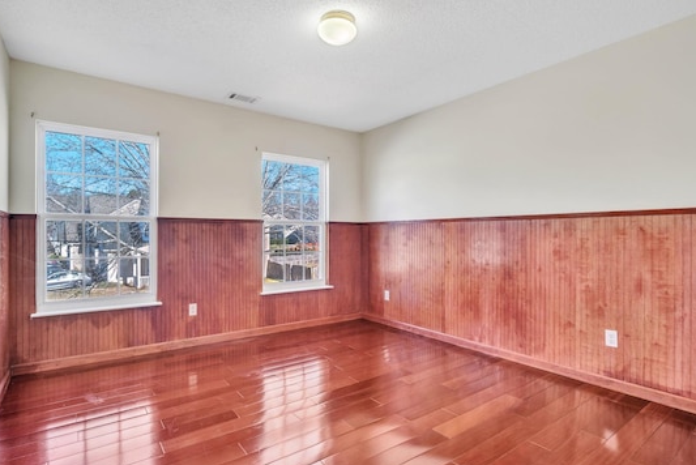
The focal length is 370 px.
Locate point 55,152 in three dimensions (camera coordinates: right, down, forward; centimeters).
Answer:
(-252, -69, 324)

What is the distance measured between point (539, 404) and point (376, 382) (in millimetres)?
1133

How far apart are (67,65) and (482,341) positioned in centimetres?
444

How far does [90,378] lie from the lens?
9.60 feet

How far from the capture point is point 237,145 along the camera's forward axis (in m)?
4.13

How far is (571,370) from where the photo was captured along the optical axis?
299 cm

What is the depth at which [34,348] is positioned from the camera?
10.1 ft

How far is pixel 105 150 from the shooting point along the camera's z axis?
3.46 m

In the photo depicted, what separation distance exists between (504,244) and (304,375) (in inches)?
84.7

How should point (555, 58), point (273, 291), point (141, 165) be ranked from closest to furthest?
point (555, 58)
point (141, 165)
point (273, 291)

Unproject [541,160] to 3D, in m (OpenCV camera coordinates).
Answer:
(1.68, -0.63, 3.24)

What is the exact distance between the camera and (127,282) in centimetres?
357

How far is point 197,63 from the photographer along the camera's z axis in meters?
3.09

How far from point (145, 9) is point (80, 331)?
8.64ft

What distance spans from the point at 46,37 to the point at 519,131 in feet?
12.5

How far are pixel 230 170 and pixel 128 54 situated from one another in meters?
1.42

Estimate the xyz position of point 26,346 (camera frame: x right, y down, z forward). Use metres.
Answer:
(-2.61, 0.93, 3.04)

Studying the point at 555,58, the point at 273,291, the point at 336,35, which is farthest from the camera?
the point at 273,291

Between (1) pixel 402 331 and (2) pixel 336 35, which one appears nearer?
(2) pixel 336 35

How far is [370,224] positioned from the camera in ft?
16.7

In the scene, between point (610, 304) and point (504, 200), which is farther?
point (504, 200)

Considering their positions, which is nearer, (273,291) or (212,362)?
(212,362)

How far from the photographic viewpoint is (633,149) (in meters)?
2.70
